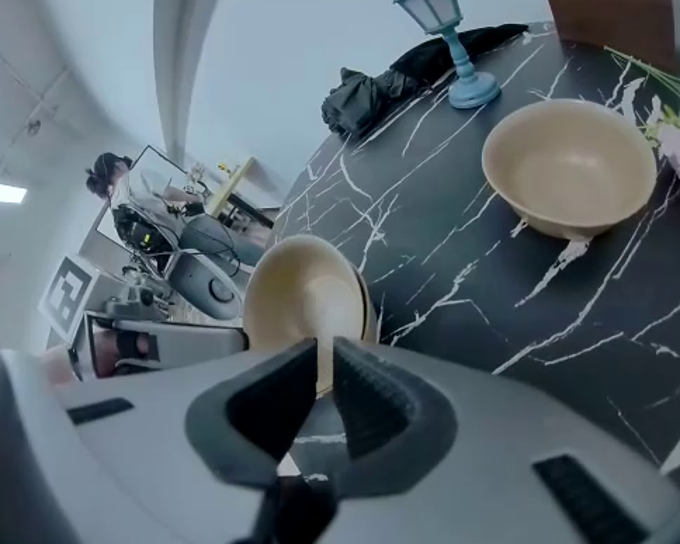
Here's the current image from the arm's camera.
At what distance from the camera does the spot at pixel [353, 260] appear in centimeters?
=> 23.7
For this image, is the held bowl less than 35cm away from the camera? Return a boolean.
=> true
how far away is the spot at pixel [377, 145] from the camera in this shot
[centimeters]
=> 31.1
